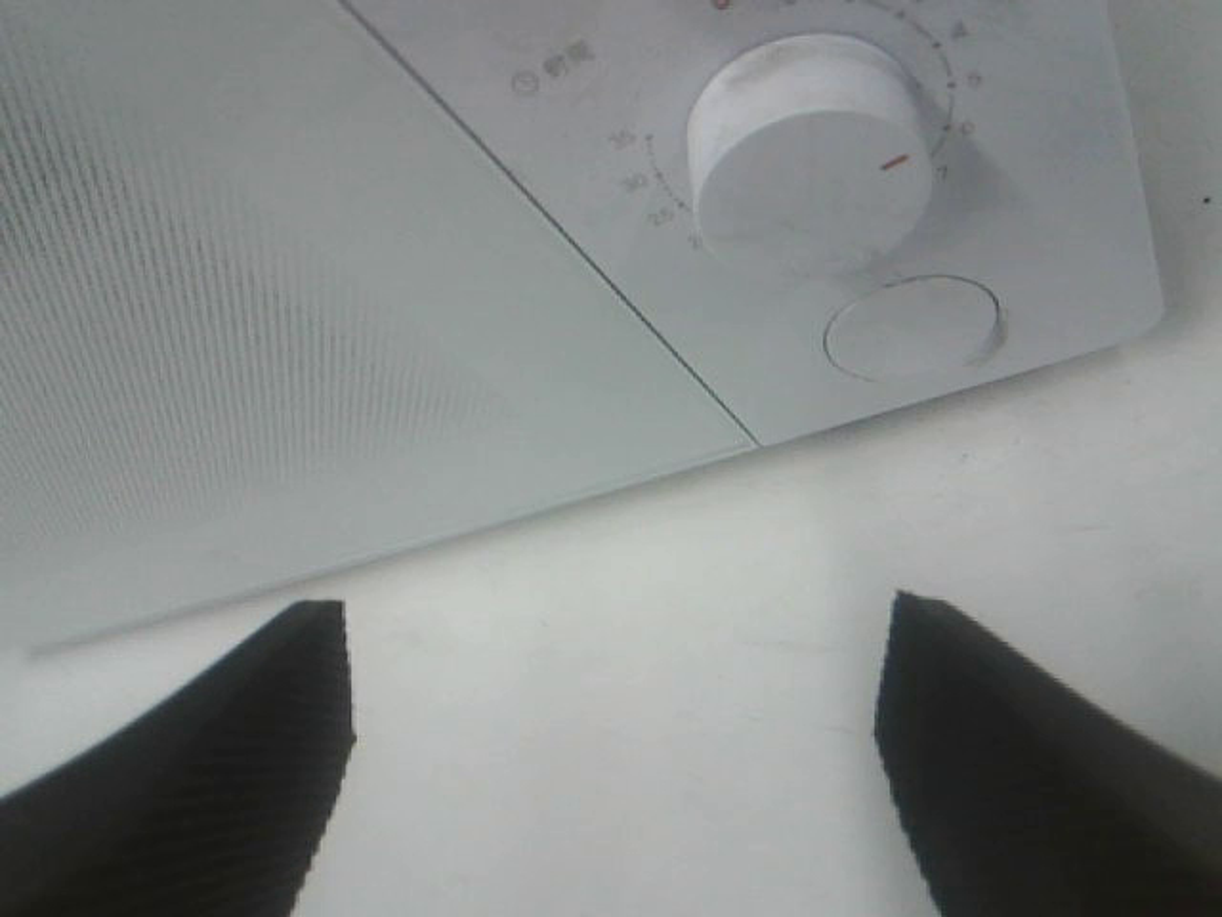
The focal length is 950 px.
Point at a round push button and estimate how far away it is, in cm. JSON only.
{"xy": [911, 323], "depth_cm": 20.0}
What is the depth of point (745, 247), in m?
0.156
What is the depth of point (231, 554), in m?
0.295
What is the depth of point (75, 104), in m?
0.152
